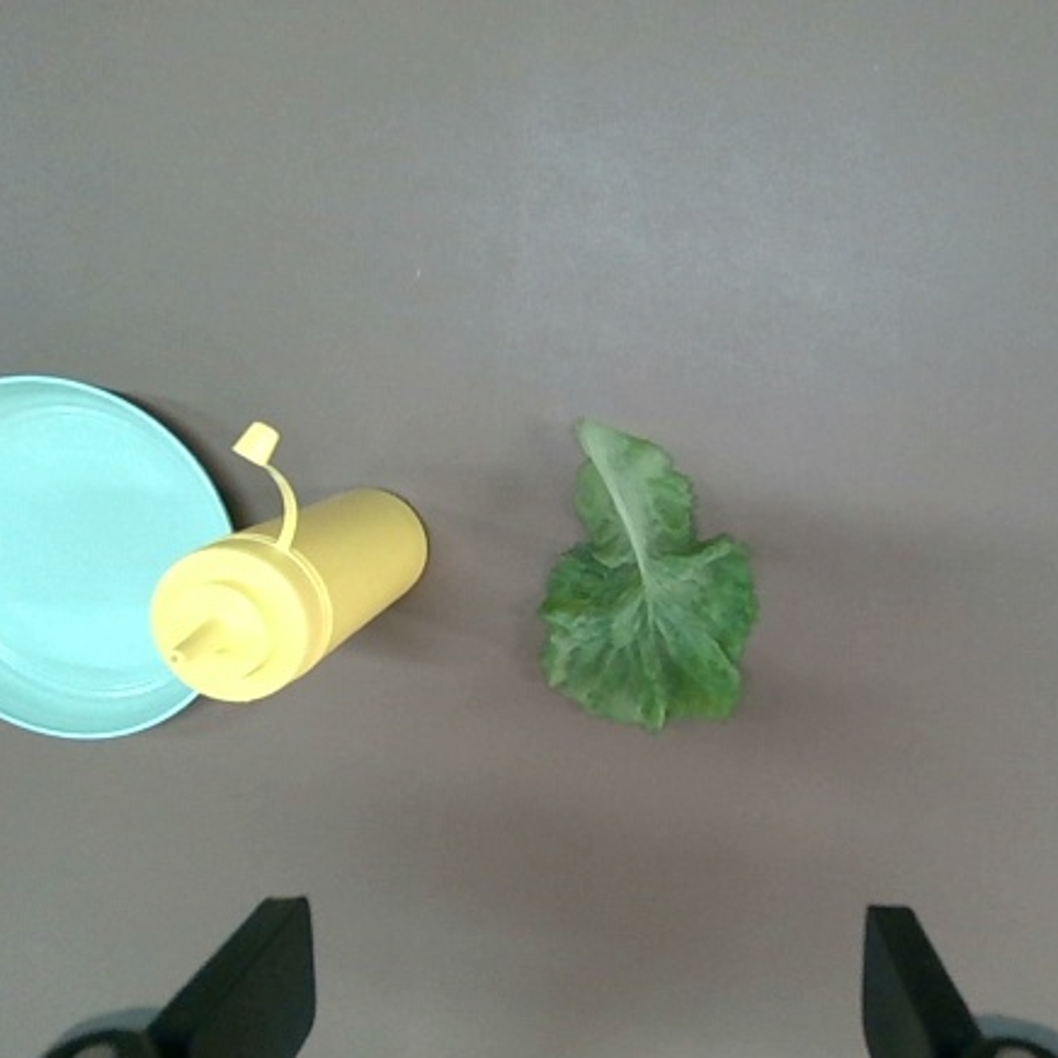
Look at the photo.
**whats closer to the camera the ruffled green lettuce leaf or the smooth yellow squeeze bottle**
The smooth yellow squeeze bottle

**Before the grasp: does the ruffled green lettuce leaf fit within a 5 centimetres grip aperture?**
No

